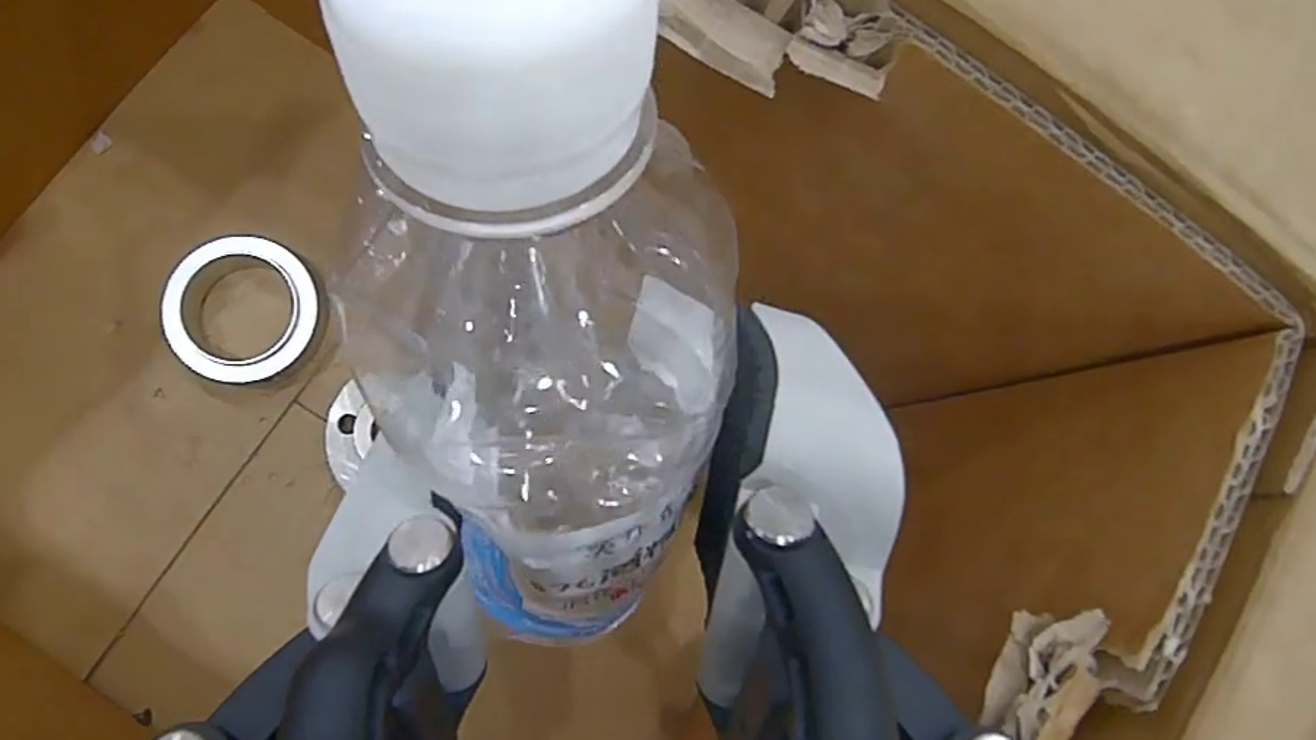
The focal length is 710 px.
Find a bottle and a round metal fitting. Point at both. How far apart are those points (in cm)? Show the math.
Bottle: pixel (531, 291), depth ≈ 7.2 cm
Round metal fitting: pixel (225, 253), depth ≈ 23.9 cm
Gap across the image ≈ 12.7 cm
Depth gap = 23.9 − 7.2 = 16.7 cm
Total distance = √(gap across the image² + depth gap²) = √(12.7² + 16.7²) = 21.0 cm
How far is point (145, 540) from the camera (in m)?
0.232
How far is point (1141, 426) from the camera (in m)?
0.136
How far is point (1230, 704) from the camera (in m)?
0.102
